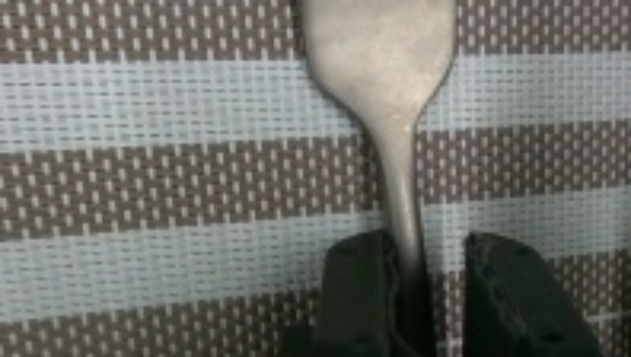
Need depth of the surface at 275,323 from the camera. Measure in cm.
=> roughly 10.4 centimeters
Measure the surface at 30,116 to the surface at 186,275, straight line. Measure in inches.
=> roughly 1.1 inches
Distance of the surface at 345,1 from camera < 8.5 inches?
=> yes
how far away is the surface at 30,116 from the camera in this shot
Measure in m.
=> roughly 0.093 meters
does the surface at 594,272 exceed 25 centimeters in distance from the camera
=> no
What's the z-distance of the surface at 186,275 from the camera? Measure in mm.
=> roughly 100 millimeters
